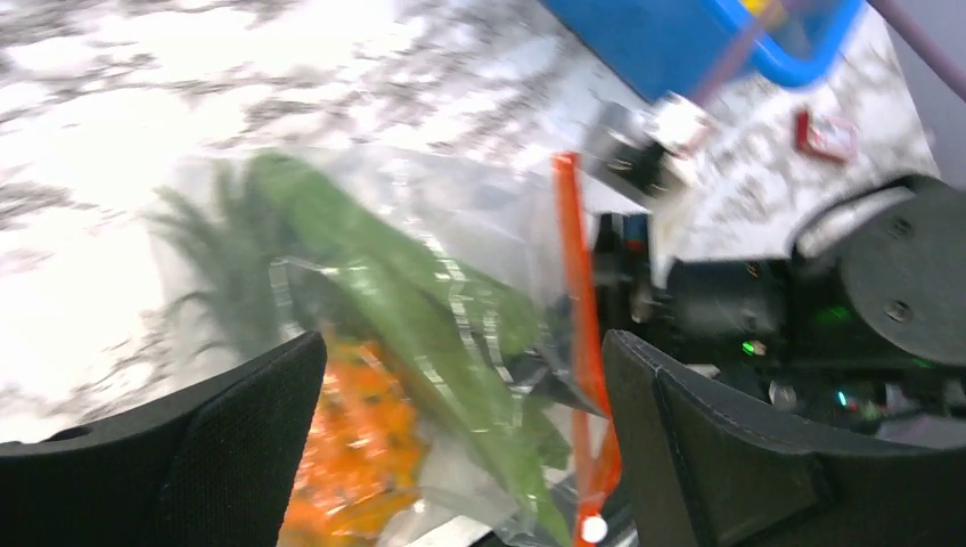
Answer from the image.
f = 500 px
Prompt: If I'm looking through this camera, how far away is the orange pineapple at <352, 445>? Measure in cm. Number only.
Response: 22.4

Prompt: Sighting down the gripper, is the orange pineapple at <352, 445> within 5 cm of that line? (yes/no)
Response: No

